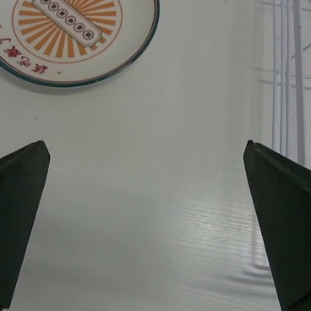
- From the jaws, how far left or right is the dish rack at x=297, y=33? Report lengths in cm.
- 18.0 cm to the right
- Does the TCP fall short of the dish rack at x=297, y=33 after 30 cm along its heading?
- nope
